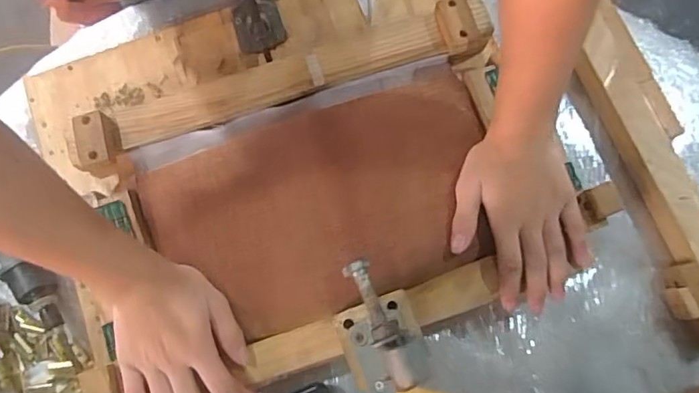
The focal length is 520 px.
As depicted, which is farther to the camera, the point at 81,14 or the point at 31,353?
the point at 81,14

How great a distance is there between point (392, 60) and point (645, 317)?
0.388 metres

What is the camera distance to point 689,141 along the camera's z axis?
61.5 centimetres

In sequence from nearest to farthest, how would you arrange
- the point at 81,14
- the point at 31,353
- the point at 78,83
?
the point at 31,353, the point at 78,83, the point at 81,14

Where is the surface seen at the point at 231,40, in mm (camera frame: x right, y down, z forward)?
(-141, -187, 623)

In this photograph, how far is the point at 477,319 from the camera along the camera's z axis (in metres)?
0.570

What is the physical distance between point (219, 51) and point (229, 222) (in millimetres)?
233

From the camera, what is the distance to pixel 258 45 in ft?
1.947

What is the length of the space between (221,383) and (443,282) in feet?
0.751

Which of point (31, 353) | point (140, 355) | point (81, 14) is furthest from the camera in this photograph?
point (81, 14)

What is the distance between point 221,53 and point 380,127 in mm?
228

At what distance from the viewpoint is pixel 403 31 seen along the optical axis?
582 millimetres

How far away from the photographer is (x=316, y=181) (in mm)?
514

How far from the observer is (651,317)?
0.562 meters

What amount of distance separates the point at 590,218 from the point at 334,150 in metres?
0.262

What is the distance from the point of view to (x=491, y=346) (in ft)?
1.845

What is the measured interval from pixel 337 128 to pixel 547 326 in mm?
311

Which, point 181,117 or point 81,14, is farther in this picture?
point 81,14

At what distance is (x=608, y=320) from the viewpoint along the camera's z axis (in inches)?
22.18

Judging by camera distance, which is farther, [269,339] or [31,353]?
[31,353]

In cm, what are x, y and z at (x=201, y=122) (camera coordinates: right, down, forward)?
(-16.1, -8.1, 56.6)

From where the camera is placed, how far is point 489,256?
20.40 inches

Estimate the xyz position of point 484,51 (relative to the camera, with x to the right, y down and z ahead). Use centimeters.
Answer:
(15.8, -16.9, 61.5)
